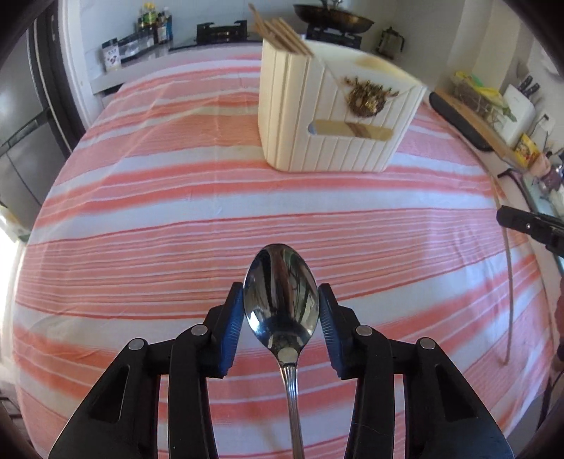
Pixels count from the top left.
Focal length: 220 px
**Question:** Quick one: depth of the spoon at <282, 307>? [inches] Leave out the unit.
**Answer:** 4

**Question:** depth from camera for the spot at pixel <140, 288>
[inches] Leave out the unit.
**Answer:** 6

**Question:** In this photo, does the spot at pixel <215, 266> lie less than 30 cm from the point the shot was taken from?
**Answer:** Yep.

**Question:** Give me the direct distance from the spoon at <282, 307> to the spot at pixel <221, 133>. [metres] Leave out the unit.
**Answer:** 0.23

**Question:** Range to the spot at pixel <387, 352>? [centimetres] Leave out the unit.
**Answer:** 6

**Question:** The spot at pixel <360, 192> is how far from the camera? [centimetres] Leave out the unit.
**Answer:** 22

